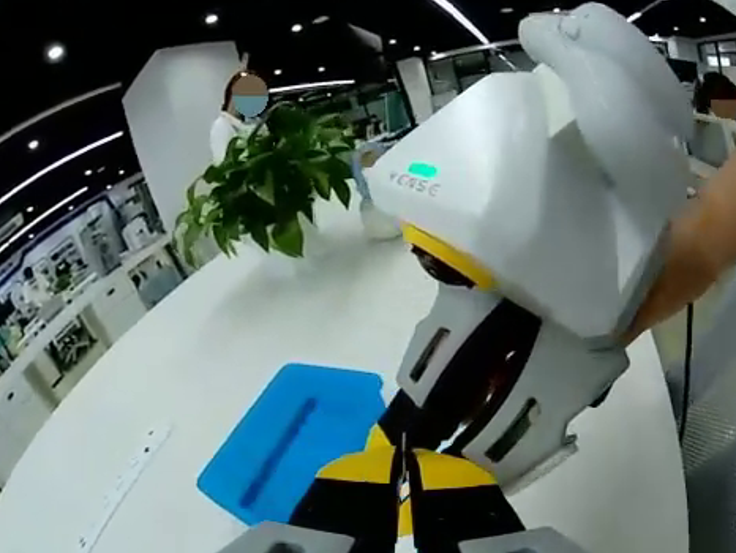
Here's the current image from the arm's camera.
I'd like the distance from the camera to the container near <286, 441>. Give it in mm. I'd estimate 306 millimetres.
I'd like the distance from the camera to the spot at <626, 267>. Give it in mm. I'd estimate 55 millimetres.
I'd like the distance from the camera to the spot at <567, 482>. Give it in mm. I'd estimate 179 millimetres.
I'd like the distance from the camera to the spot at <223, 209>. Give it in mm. I'd estimate 558 millimetres.
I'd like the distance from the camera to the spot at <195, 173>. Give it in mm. I'd estimate 2928 millimetres.
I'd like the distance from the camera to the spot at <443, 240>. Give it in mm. I'd estimate 66 millimetres.
